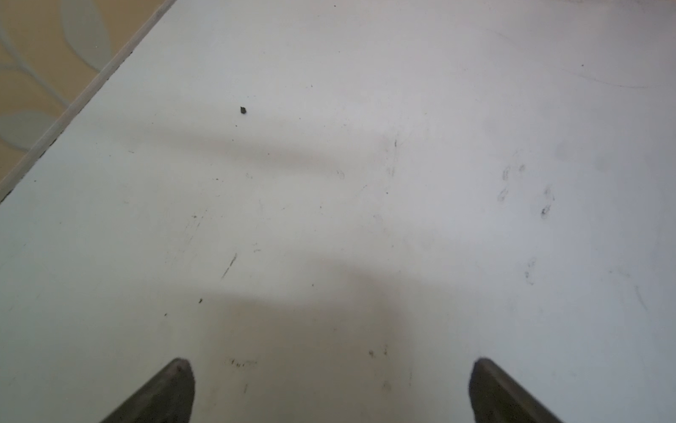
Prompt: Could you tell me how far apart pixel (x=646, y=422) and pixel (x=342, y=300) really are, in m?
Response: 0.137 meters

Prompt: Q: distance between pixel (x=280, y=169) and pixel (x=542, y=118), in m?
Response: 0.193 meters

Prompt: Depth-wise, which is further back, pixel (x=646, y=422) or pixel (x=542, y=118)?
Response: pixel (x=542, y=118)

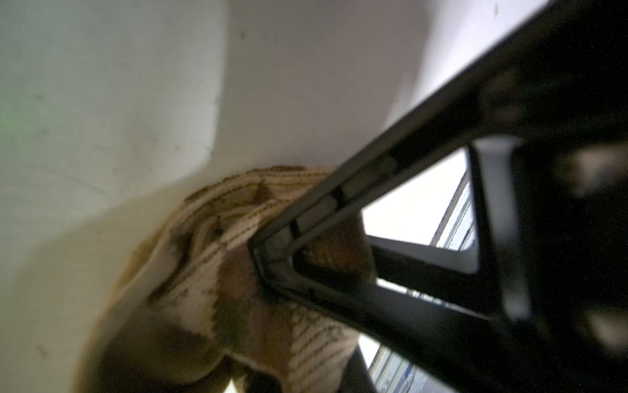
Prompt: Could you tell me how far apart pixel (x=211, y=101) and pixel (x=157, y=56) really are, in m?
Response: 0.015 meters

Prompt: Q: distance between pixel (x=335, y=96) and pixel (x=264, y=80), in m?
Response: 0.028 meters

